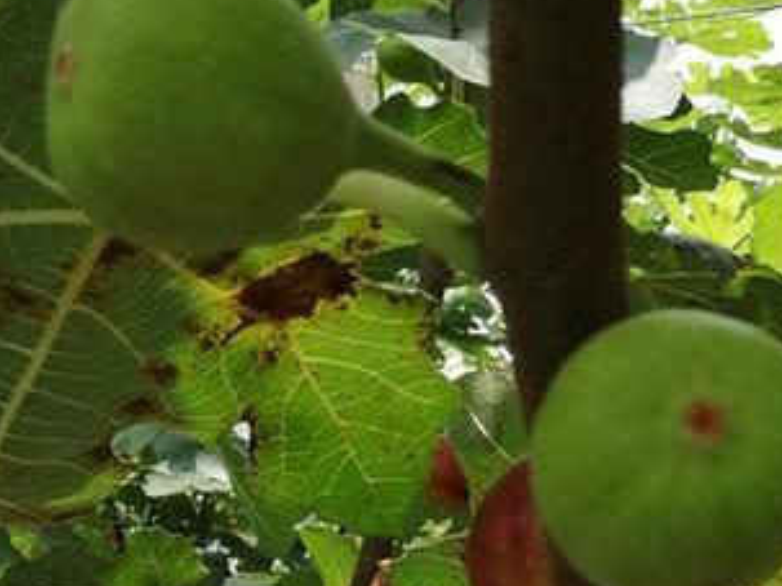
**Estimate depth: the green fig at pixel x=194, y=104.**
It's roughly 0.361 m from the lens.

